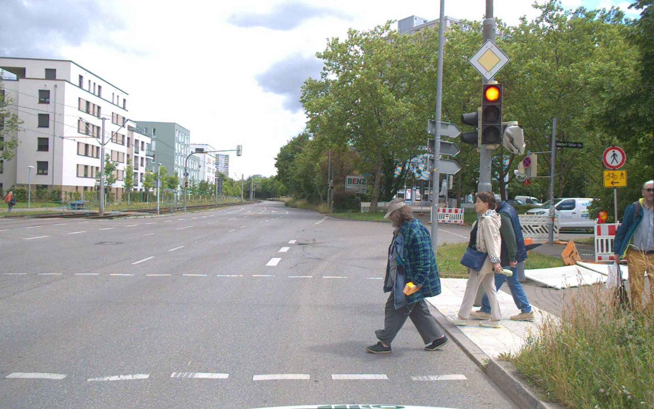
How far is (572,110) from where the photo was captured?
106ft

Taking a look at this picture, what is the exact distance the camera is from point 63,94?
70.1 m

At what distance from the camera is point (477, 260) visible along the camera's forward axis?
6.56 m

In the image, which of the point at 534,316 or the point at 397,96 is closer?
the point at 534,316

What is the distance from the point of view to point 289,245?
1737 centimetres

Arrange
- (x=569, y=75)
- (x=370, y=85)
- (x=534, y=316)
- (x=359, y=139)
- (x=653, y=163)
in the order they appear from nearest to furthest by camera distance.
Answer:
(x=534, y=316), (x=653, y=163), (x=569, y=75), (x=370, y=85), (x=359, y=139)

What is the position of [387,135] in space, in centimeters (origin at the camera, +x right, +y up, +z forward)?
(434, 493, 4357)

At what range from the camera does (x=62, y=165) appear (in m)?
70.1

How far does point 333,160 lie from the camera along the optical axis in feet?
194

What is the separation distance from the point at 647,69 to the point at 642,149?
507 centimetres

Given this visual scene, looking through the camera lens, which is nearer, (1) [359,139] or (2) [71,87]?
(1) [359,139]

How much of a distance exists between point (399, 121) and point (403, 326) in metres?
35.9

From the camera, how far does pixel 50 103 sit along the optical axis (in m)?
69.9

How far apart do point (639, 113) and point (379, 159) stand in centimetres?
3166

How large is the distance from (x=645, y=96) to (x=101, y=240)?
59.5ft

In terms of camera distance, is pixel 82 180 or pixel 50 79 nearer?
pixel 50 79

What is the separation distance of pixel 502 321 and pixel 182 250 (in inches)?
439

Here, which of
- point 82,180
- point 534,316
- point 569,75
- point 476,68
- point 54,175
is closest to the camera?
point 534,316

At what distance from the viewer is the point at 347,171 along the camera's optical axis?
194ft

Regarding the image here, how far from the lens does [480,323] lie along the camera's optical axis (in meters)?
6.69

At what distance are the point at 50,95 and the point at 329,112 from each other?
4590 centimetres

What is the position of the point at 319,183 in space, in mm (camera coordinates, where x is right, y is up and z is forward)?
(-1497, 1887, 62953)

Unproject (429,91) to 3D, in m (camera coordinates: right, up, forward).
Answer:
(7.59, 8.17, 42.97)
